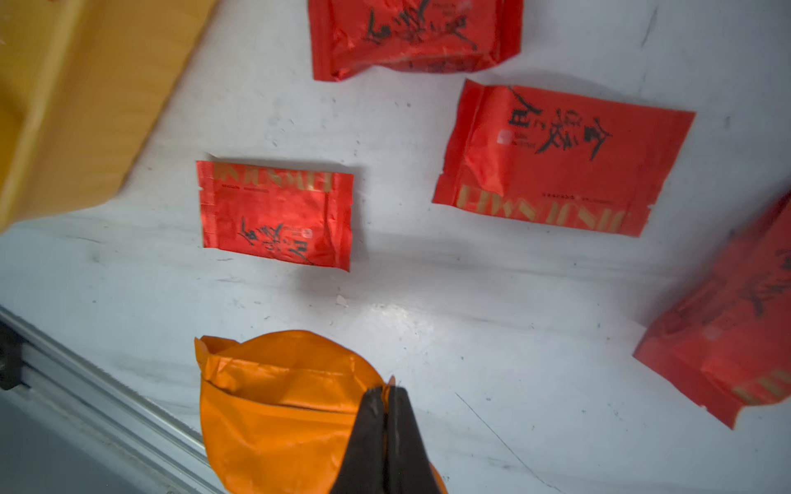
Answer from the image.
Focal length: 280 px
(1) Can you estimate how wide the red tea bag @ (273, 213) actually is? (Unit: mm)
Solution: About 53 mm.
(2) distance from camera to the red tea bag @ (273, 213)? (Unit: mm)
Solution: About 171 mm.
